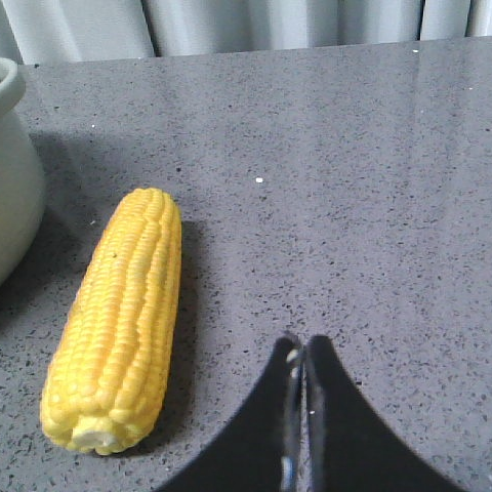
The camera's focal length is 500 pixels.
the yellow corn cob span across	2 inches.
depth to the yellow corn cob	8 inches.
